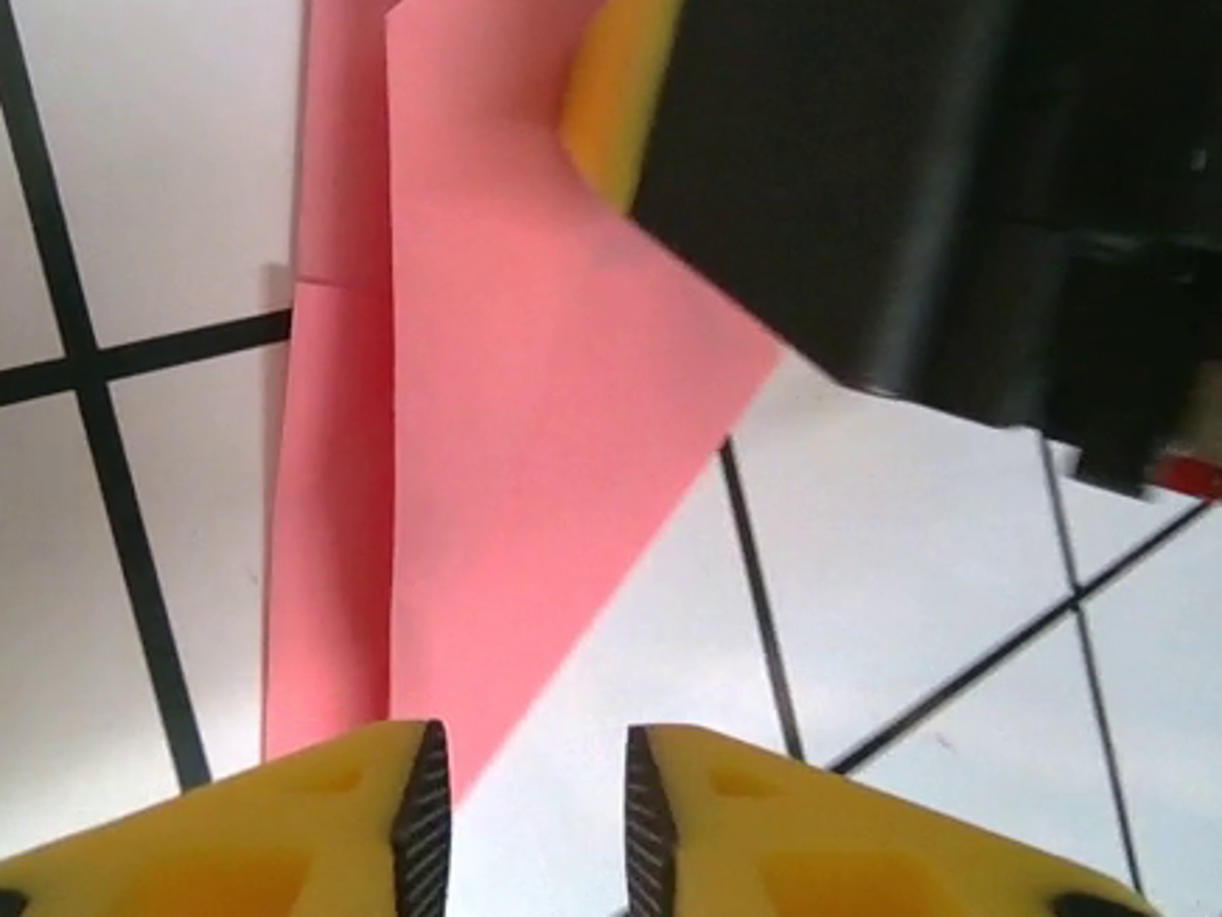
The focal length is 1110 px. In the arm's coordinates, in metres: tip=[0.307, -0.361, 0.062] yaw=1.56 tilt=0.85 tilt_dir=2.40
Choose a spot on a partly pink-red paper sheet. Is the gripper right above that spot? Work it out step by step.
Partly pink-red paper sheet: at (517, 382)
Going straight down, the gripper lands at: (260, 689)
Error right in the image: about 0.039 m
Error up in the image: about 0.041 m
Image right, in the arm's axes = (cos(yaw), sin(yaw)) = (cos(1.56), sin(1.56)) = (0.011, 1.000)
Image up, in the arm's axes = (-sin(yaw), cos(yaw)) = (-1.000, 0.011)
Move = error right * image right + error up * image up = 0.039 * (0.011, 1.000) + 0.041 * (-1.000, 0.011) = (-0.041, 0.039) m
Goal = tip + move = (0.307, -0.361) + (-0.041, 0.039) = (0.266, -0.322) m
Length of the move = sqrt((-0.041)^2 + 0.039^2) = 0.057 m
Lined up (within 0.02 m)? 0.057 >= 0.02, so no
